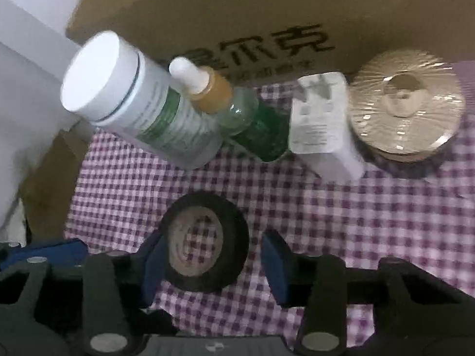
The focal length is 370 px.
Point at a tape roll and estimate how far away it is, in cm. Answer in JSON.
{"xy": [208, 277], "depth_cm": 21.9}
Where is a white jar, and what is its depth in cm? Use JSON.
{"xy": [111, 83], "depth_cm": 19.2}
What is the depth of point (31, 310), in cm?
6.2
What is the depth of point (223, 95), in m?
0.19
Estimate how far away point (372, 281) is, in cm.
8.1
